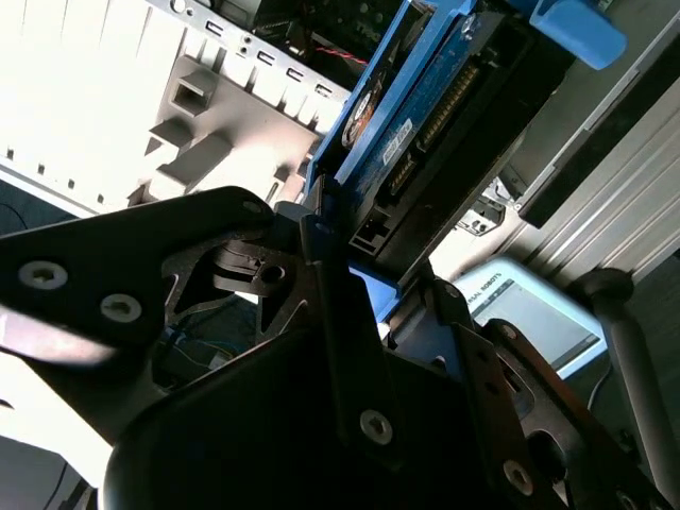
> By what amount is point <316, 108> deeper than point <451, 208>?
13.4 inches
> From the camera, how far is point <545, 271>?
21.3 inches
> Point <78, 48> closer than 10 inches to the lens? (Y/N)
N
> which is nearer, point <55, 145> or point <597, 163>
Point <597, 163>
> Check whether the distance from the camera to point <96, 141> is below 8.4 inches. (Y/N)
N
> How far does point <78, 48> sit from point <55, 145>?
5.0 inches
> Give an estimate of the distance between point <316, 108> and point <597, 163>.
11.2 inches
